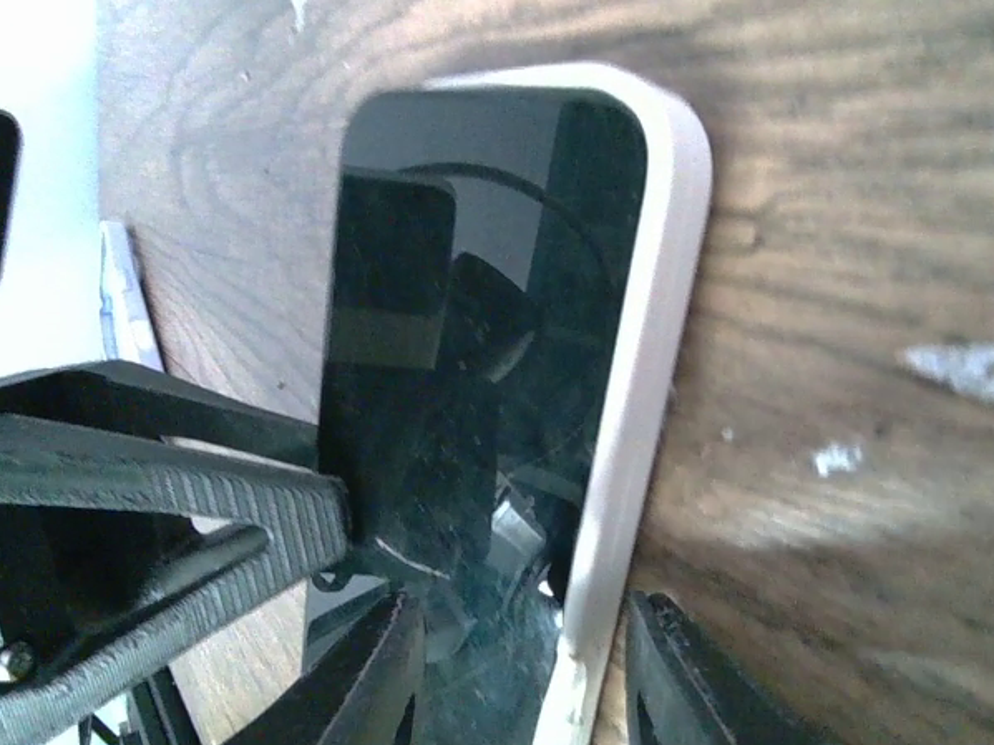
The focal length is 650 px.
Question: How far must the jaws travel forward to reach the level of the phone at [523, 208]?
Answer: 2.6 centimetres.

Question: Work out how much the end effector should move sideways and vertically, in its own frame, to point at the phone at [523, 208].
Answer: Left by 0.1 centimetres; up by 5.7 centimetres.

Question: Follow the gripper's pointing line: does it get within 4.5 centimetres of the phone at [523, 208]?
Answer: No.

